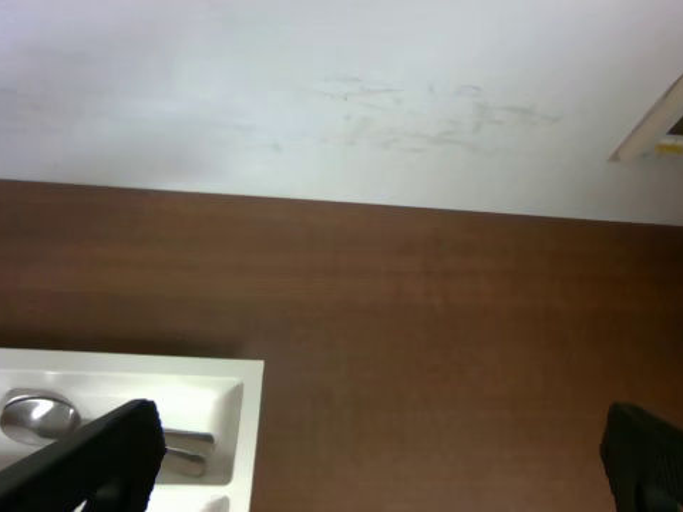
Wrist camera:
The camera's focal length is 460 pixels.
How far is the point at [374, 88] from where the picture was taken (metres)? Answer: 0.471 metres
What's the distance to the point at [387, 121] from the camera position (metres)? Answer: 0.510 metres
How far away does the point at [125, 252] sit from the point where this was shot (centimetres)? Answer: 57.6 centimetres
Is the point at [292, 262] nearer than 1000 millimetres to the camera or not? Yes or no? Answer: yes
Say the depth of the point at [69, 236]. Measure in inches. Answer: 22.8 inches
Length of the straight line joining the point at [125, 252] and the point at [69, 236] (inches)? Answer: 2.8 inches
